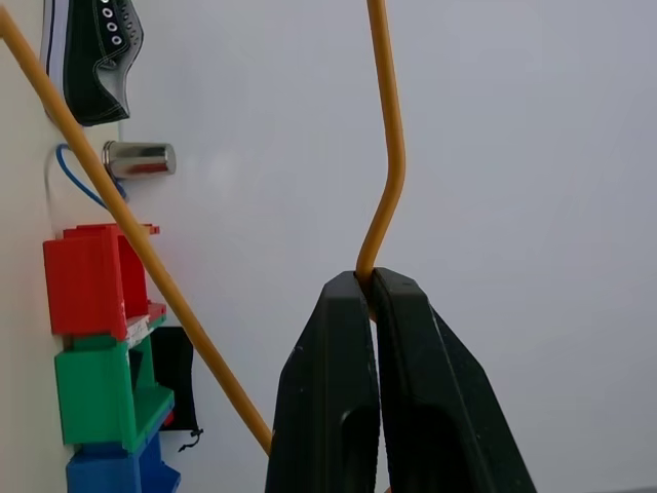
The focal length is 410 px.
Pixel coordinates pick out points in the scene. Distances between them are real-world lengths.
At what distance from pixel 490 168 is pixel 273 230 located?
0.378 meters

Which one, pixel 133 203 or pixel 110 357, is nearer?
pixel 110 357

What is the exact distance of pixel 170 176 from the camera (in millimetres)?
634

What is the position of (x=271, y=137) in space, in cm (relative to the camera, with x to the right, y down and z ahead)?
(-8.4, -17.4, 64.5)

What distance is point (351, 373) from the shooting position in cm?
6.1

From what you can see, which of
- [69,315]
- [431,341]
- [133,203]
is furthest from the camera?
[133,203]

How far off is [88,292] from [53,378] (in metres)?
0.103

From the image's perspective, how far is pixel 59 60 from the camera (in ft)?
1.454

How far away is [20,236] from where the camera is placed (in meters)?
0.395

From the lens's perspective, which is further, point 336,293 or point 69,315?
point 69,315

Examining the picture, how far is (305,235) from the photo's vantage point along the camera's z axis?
65.7 centimetres

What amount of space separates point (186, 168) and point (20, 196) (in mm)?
262

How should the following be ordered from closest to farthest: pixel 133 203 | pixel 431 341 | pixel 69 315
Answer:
pixel 431 341, pixel 69 315, pixel 133 203

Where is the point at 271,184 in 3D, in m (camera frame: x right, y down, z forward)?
(-0.085, -0.099, 0.649)

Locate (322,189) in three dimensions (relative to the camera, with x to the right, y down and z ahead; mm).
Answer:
(-3, -91, 656)

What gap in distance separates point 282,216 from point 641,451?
77.7 cm

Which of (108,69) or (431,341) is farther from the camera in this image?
(108,69)

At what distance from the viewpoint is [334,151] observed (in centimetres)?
65.5

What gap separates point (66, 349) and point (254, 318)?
0.267 m

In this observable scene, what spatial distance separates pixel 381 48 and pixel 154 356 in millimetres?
629

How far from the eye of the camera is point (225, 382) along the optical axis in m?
0.104

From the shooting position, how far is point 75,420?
17.73 inches

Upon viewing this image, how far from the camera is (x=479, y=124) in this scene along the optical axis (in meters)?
0.678
